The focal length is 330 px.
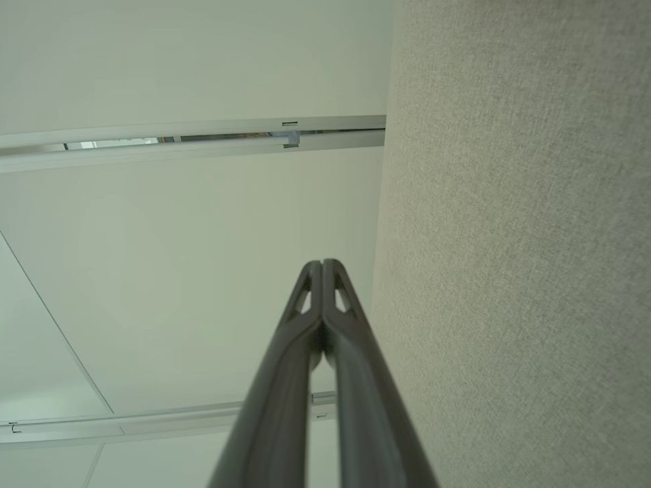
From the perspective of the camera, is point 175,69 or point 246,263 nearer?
point 175,69

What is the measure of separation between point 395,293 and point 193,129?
1.977ft

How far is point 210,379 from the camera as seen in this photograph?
119.4 centimetres

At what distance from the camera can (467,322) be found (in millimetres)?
252

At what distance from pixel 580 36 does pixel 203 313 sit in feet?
3.48

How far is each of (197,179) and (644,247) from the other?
0.82 m

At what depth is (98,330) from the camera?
101.9cm

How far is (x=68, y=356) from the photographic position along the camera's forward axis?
1059 mm

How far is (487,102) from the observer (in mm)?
207

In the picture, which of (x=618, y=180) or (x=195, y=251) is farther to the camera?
(x=195, y=251)

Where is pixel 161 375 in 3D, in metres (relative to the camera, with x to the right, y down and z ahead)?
(-0.583, 0.467, 1.152)

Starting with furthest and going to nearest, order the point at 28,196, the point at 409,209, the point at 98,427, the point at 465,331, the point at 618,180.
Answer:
the point at 98,427
the point at 28,196
the point at 409,209
the point at 465,331
the point at 618,180

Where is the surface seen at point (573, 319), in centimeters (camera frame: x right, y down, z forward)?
(11.9, 3.6, 16.3)

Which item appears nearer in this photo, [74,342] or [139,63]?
[139,63]

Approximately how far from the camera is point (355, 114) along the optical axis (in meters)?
0.78

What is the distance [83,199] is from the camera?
793 mm

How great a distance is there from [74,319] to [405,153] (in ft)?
3.67

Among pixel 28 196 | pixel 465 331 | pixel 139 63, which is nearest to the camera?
pixel 465 331

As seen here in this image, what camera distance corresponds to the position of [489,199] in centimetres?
21.4

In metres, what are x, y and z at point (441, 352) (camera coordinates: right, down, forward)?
(0.101, 0.096, 0.297)

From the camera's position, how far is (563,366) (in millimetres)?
171

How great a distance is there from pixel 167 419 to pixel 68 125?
1122mm

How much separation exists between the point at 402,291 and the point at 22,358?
52.01 inches
